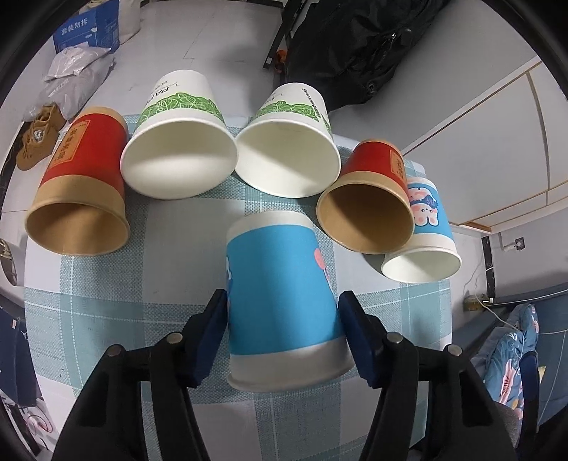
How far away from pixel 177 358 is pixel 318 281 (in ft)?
0.233

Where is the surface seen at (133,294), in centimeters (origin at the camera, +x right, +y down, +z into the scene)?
(-11.2, 3.9, 13.3)

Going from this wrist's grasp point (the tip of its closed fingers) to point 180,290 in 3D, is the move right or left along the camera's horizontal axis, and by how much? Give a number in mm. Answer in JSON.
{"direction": "left", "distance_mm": 76}

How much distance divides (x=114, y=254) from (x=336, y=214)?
0.199m

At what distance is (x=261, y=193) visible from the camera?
192 mm

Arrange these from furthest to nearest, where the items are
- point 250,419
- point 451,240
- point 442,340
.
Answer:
point 442,340 > point 451,240 > point 250,419

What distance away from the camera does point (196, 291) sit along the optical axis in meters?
0.153

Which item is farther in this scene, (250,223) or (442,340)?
(442,340)

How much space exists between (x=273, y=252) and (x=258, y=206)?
9.4 centimetres

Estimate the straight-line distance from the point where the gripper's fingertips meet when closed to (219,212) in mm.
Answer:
90

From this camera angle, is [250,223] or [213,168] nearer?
[250,223]

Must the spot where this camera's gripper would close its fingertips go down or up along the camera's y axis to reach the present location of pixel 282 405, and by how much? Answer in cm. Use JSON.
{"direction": "down", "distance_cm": 10.7}

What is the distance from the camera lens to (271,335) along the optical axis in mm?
86

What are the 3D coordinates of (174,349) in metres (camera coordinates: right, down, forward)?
(-0.040, 0.040, 0.067)

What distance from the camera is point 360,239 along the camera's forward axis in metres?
0.200

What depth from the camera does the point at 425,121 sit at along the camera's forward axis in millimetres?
269

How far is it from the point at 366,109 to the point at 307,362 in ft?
1.661

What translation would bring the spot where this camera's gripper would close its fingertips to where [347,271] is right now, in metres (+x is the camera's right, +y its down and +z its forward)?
(0.063, -0.007, 0.074)

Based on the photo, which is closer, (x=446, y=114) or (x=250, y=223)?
(x=250, y=223)

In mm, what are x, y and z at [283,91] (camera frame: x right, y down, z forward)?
(1, -152, 183)

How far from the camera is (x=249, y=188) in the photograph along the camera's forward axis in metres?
0.189

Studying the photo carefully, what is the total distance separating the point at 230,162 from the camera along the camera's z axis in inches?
6.02

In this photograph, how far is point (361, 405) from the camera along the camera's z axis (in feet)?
0.575

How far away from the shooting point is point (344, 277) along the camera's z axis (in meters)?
0.202

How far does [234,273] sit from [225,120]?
0.551ft

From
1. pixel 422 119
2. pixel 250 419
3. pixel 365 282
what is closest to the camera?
pixel 250 419

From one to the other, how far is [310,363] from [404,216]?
0.141m
